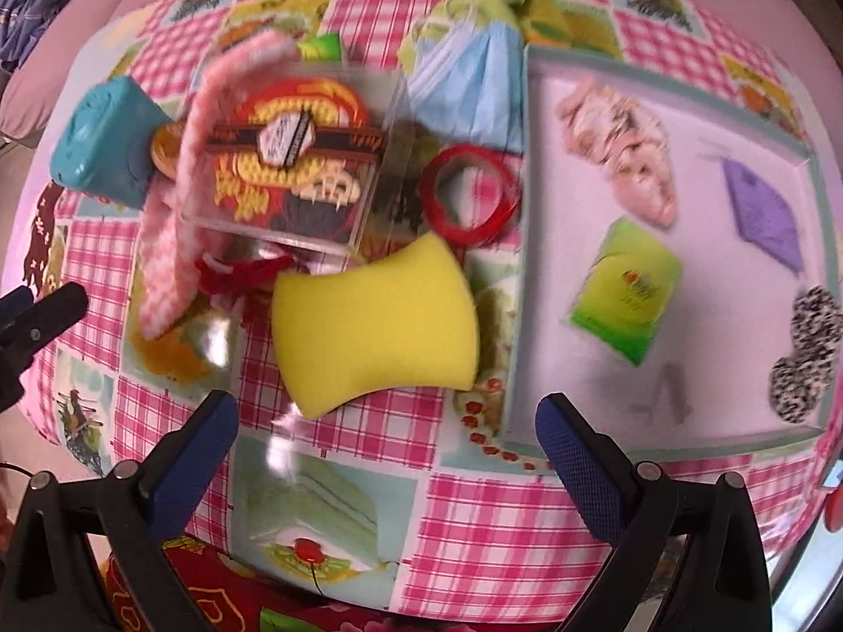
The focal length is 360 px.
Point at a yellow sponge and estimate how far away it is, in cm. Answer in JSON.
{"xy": [395, 321], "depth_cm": 15.9}
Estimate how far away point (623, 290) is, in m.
0.147
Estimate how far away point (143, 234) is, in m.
0.216
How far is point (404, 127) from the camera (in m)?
0.186
